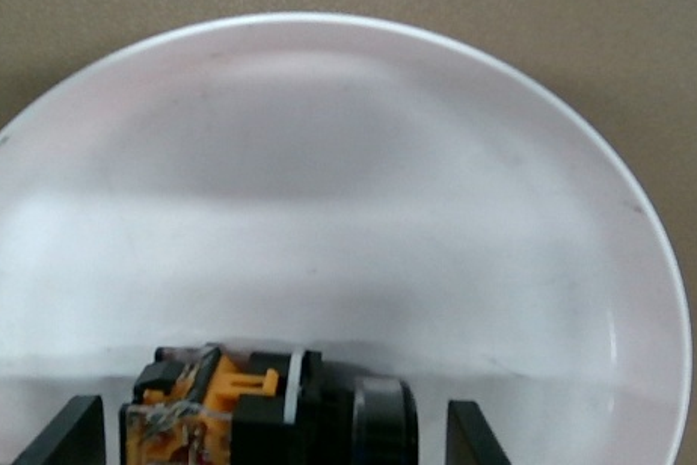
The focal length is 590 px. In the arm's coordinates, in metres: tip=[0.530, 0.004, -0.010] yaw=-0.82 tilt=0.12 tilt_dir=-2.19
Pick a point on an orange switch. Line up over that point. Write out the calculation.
Orange switch: pixel (263, 456)
Spot straight below the gripper: (280, 414)
Error right in the image: about -0.003 m
Error up in the image: about 0.012 m, after correcting for the viewing angle (in raw pixels, the point is below the landing spot)
Image right, in the arm's axes = (cos(yaw), sin(yaw)) = (cos(-0.82), sin(-0.82)) = (0.682, -0.731)
Image up, in the arm's axes = (-sin(yaw), cos(yaw)) = (0.731, 0.682)
Move = error right * image right + error up * image up = -0.003 * (0.682, -0.731) + 0.012 * (0.731, 0.682) = (0.007, 0.010) m
Goal = tip + move = (0.530, 0.004) + (0.007, 0.010) = (0.537, 0.014) m
Distance to move = sqrt(0.007^2 + 0.010^2) = 0.012 m
Lined up before moving (within 0.02 m)? 0.012 < 0.02, so yes
